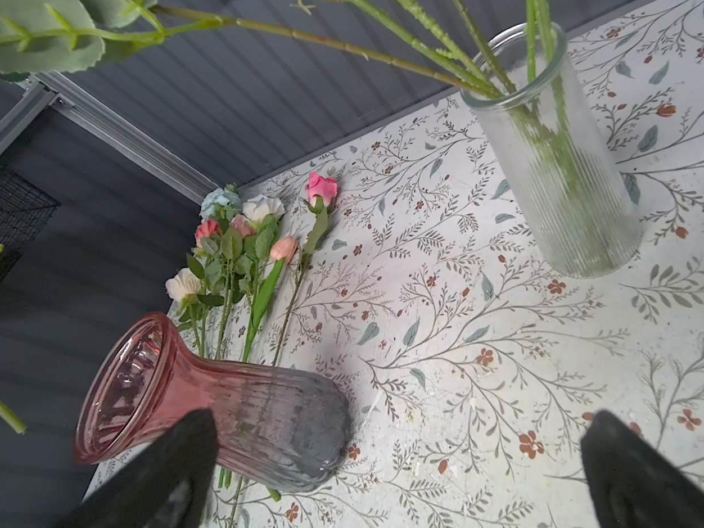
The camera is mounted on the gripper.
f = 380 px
<question>How much do the fingers need to go left or right to get in line with the pink vase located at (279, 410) in inches? A rough figure will do. Answer in JSON. Positive means right.</question>
<answer>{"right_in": -4}</answer>
<question>Would the gripper still be short of the pink vase after advancing 2.7 in in the direction it points? Answer in JSON.</question>
<answer>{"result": true}</answer>
